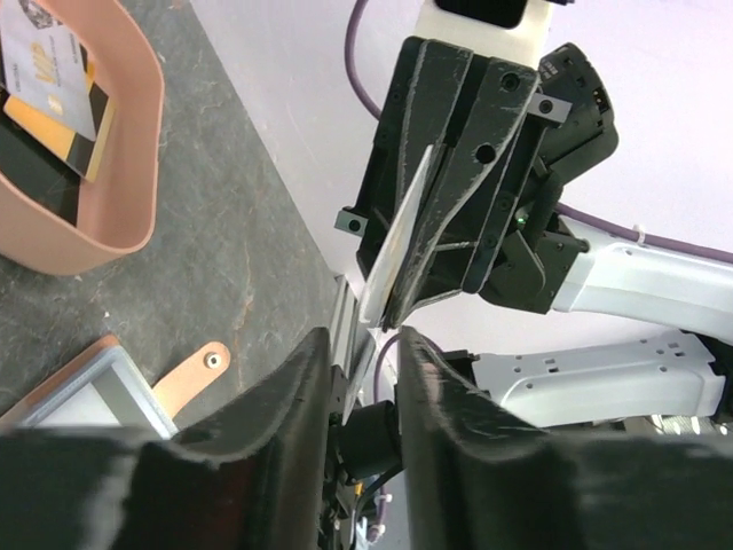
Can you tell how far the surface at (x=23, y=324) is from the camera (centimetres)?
21.9 cm
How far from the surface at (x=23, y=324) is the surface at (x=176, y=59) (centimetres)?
33.8 cm
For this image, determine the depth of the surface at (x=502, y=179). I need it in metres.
0.230 m
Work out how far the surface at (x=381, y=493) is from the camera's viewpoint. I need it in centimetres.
53.6 cm
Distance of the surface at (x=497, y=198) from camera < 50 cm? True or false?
true
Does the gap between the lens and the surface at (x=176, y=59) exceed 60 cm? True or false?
false
